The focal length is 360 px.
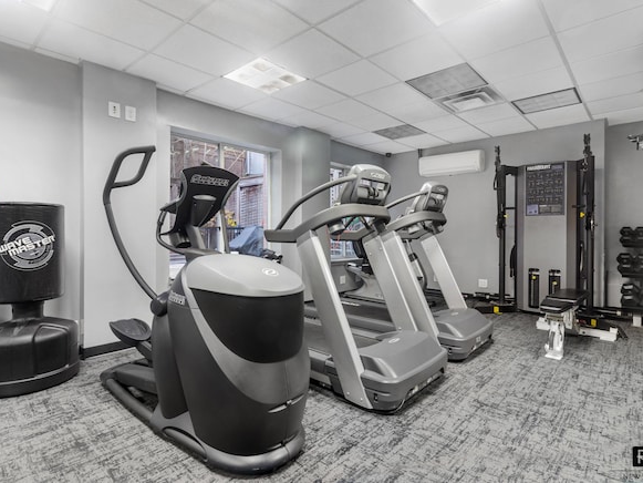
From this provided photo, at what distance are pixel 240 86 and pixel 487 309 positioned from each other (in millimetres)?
4315

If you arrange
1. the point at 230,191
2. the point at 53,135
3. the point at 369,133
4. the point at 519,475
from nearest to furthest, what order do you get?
the point at 519,475, the point at 230,191, the point at 53,135, the point at 369,133

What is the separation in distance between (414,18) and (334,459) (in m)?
2.92

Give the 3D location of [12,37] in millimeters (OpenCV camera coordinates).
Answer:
(-2468, -1633, 2909)

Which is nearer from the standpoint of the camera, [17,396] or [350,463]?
[350,463]

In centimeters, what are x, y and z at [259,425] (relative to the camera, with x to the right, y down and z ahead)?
(-28, 84, 164)

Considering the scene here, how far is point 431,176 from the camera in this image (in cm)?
677

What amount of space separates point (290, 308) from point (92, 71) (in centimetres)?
318

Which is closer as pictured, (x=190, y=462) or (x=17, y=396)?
(x=190, y=462)

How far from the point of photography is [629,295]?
4515 millimetres

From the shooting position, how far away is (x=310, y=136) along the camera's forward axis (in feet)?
18.1

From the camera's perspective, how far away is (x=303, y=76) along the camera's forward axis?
3649mm

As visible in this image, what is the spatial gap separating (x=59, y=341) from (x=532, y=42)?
4.41 metres

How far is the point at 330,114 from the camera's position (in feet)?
15.8

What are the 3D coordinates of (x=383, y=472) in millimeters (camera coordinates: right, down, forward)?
(300, 1112, 1733)

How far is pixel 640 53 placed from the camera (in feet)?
10.2

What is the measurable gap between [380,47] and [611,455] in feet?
10.4

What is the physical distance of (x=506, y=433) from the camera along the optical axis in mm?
2062

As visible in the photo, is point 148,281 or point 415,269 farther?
point 415,269

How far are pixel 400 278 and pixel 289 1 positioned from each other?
2.33 metres

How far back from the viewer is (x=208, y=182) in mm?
2272

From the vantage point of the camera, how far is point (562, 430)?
82.2 inches

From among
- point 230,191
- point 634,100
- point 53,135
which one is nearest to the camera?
point 230,191
